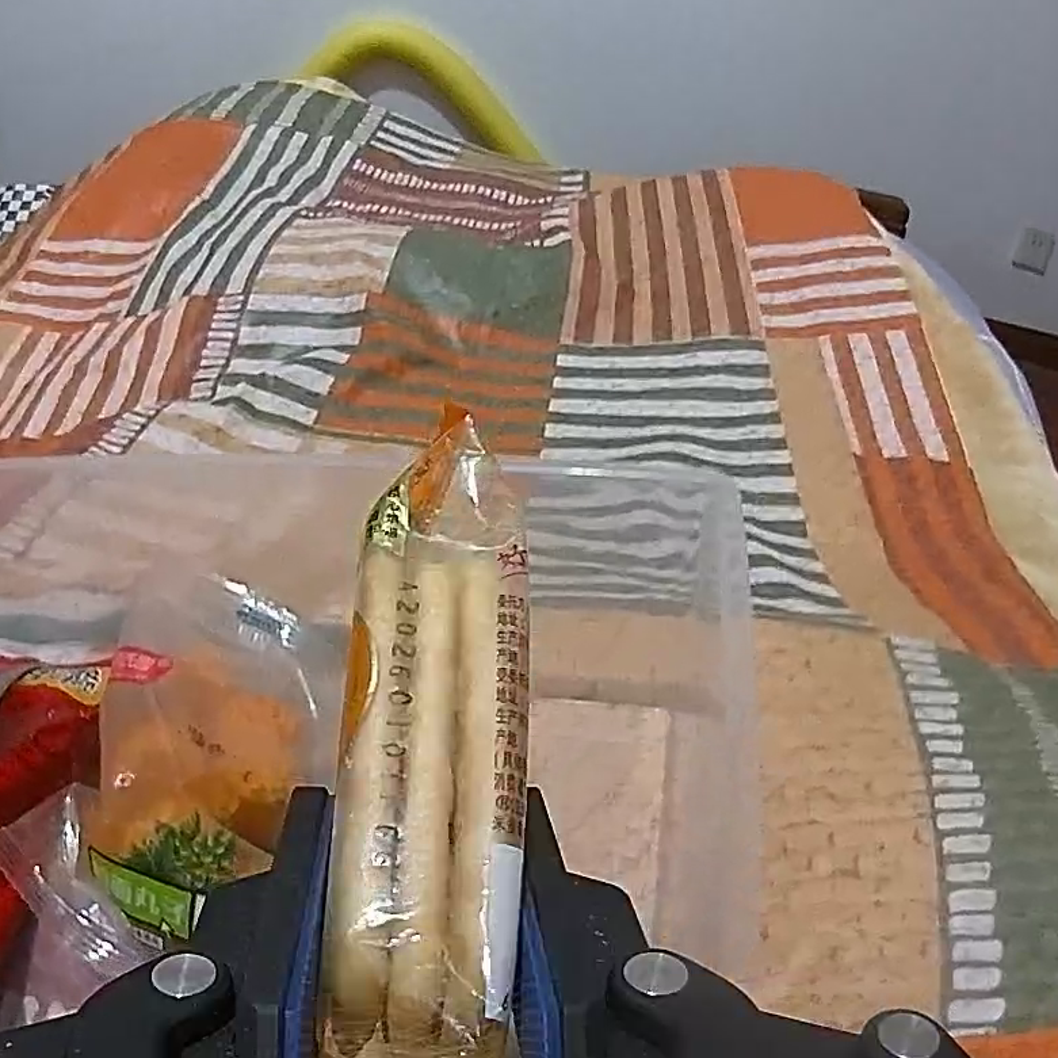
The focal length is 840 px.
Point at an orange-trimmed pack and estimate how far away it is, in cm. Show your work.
Location: (431, 745)
Edges: (336, 784), (525, 799)
Apparent size = √((525 - 336)² + (799 - 784)²) = 190 px
True size ≈ 2.3 cm
Depth = focal length × true size / apparent size = 840 × 2.3 / 190 = 10.2 cm
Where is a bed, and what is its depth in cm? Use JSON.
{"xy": [1039, 801], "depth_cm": 15.9}
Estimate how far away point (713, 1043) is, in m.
0.064
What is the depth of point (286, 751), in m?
0.177
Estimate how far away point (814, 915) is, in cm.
16.0
